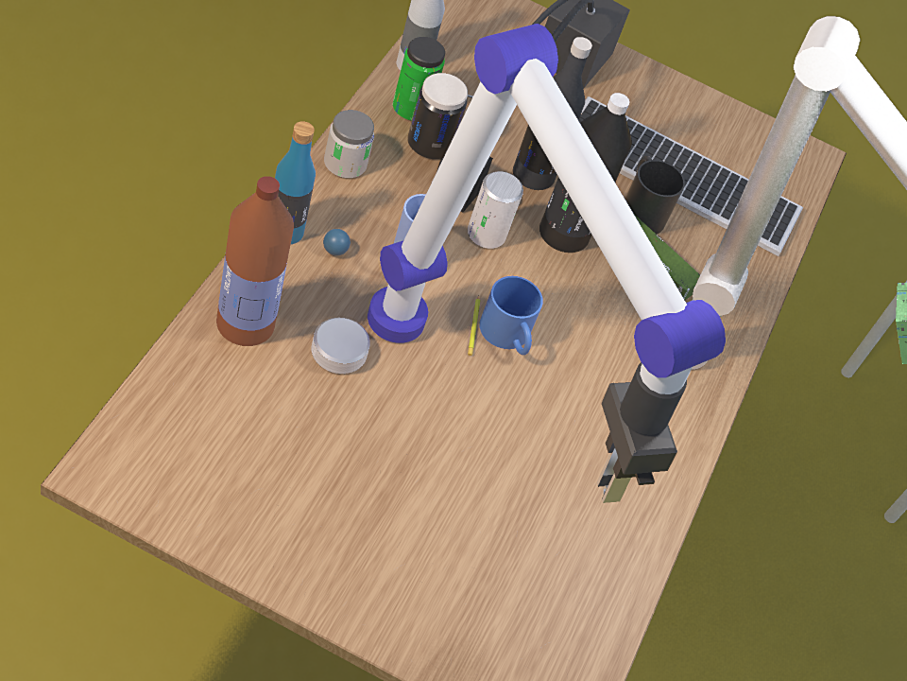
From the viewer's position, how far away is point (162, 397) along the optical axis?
6.833 feet

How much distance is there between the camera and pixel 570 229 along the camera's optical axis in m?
2.37

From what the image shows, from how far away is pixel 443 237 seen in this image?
80.58 inches

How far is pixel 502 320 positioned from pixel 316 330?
28.3 centimetres

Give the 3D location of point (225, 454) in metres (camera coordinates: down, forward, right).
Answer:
(0.161, 2.050, -0.322)

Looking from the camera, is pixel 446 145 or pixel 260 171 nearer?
pixel 446 145

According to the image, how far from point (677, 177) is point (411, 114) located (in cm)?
46.8

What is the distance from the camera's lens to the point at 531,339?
86.95 inches

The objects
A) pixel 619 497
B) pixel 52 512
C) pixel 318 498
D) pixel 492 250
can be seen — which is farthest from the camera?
pixel 52 512

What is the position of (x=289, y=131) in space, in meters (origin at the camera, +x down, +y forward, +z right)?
(-0.493, 3.436, -0.388)

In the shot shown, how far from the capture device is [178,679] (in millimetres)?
2588

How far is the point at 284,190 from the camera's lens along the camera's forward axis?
220.2 centimetres

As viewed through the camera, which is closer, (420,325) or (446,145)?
(420,325)

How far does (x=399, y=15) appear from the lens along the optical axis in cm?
376.3

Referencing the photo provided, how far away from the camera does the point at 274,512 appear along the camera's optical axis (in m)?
2.01

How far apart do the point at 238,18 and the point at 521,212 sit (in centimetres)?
147.1

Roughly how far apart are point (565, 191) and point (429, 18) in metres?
0.41
